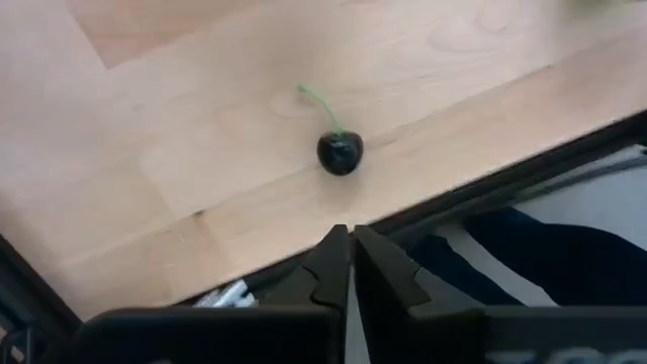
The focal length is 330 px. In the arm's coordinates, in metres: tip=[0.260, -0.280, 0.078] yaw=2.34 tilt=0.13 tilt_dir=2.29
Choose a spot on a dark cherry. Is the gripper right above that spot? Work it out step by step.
Dark cherry: at (340, 146)
Spot straight below the gripper: (325, 168)
Error right in the picture ≈ 0.008 m
Error up in the picture ≈ 0.014 m
Picture right, in the arm's axes = (cos(yaw), sin(yaw)) = (cos(2.34), sin(2.34)) = (-0.696, 0.718)
Picture up, in the arm's axes = (-sin(yaw), cos(yaw)) = (-0.718, -0.696)
Move = error right * picture right + error up * picture up = 0.008 * (-0.696, 0.718) + 0.014 * (-0.718, -0.696) = (-0.016, -0.004) m
Target = tip + move = (0.260, -0.280) + (-0.016, -0.004) = (0.244, -0.284) m
Length of the move = sqrt((-0.016)^2 + (-0.004)^2) = 0.016 m
Lined up (within 0.02 m)? 0.016 < 0.02, so yes
